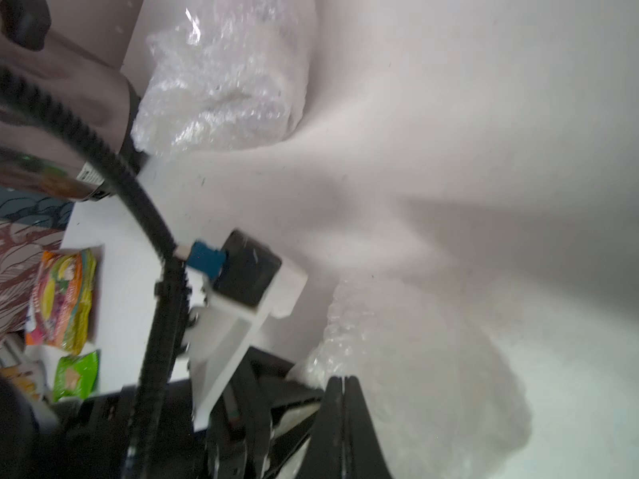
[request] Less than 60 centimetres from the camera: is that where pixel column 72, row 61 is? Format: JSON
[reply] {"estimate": true}
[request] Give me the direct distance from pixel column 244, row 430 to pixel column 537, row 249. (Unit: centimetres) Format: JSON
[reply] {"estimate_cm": 20.6}
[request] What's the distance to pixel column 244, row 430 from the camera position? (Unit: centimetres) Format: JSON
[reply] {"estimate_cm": 14.0}
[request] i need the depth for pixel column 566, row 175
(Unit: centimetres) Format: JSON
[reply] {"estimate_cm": 16.7}
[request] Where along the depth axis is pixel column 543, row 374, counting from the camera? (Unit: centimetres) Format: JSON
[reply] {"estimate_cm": 16.1}
